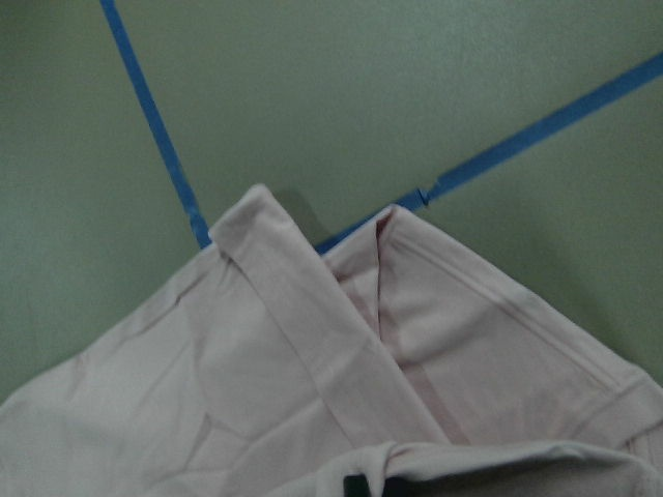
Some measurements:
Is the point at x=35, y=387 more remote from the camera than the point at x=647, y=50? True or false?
True
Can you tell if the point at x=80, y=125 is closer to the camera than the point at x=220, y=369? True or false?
False
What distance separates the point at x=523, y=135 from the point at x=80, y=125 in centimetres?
I get 29.2cm.
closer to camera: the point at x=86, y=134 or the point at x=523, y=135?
The point at x=523, y=135 is nearer.
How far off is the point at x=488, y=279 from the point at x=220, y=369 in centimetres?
My estimate is 15.8cm.
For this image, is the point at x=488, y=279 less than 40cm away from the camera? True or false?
True
